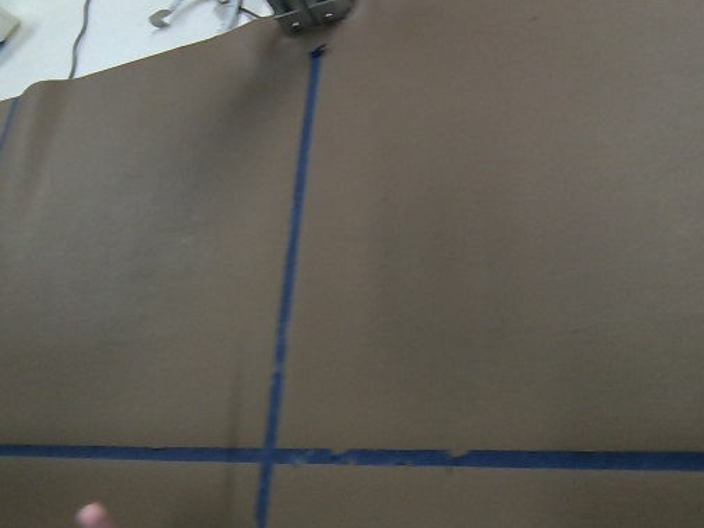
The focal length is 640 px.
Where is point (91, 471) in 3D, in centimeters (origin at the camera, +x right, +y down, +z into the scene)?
(-20.0, 16.0, 49.1)

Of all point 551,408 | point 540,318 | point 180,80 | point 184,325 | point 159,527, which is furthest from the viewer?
point 180,80

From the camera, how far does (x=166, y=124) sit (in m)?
0.620

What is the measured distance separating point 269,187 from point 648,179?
0.934 ft

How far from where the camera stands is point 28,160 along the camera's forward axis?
0.692 metres

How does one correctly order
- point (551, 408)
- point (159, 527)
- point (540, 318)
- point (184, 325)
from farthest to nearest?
point (184, 325), point (159, 527), point (540, 318), point (551, 408)

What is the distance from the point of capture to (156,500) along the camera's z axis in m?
0.457

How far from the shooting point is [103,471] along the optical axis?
0.486 meters

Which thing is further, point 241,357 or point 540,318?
point 241,357

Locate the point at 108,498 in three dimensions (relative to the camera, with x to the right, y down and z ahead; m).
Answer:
(-0.182, 0.175, 0.475)

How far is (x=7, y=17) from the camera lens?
103.1 centimetres

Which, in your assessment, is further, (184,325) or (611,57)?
(184,325)

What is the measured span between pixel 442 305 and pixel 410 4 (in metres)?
0.277

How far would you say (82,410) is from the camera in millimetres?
520

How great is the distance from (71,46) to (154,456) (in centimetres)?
71.9

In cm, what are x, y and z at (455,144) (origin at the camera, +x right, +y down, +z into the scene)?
(7.6, -8.8, 47.7)

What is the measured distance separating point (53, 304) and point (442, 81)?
0.394 meters

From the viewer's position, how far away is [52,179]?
0.661 meters

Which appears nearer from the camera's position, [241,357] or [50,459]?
[241,357]

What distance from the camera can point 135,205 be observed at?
23.32 inches

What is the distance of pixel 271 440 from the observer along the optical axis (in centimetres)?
44.0

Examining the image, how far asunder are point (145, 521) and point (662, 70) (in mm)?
473

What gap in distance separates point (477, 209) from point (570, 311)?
98 millimetres
